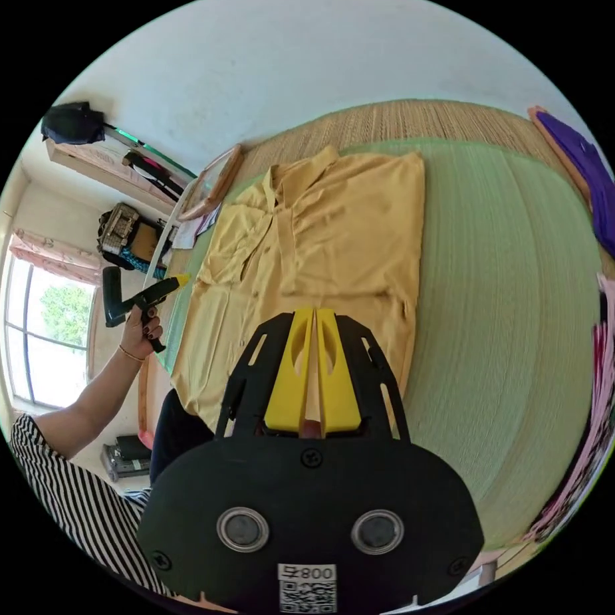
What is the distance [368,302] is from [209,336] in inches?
15.07

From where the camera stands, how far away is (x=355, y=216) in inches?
11.26

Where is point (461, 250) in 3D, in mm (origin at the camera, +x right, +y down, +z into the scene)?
(207, -79, 193)

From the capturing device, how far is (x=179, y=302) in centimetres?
59.1

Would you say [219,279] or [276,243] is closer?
[276,243]

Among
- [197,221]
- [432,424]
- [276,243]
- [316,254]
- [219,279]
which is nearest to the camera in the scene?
[432,424]

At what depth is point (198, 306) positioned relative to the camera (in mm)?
495

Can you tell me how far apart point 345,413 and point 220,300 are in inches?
17.51

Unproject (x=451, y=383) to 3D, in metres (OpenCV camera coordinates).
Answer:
(0.170, 0.088, 0.169)

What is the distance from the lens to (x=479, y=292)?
0.567 ft

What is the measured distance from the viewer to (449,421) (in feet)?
0.513

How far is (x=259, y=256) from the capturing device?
39.3 centimetres

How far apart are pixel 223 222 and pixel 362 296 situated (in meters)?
0.496

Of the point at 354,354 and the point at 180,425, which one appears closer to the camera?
the point at 354,354

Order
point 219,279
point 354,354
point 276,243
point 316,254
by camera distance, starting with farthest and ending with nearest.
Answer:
point 219,279
point 276,243
point 316,254
point 354,354

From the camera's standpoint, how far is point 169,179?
0.761m

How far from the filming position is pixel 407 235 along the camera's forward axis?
0.233 meters

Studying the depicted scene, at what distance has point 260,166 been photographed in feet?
1.717

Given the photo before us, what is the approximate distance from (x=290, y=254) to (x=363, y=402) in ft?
1.019

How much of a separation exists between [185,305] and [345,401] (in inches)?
25.89

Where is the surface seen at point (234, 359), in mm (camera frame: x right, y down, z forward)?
(-152, 106, 361)

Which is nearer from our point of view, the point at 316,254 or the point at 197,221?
the point at 316,254
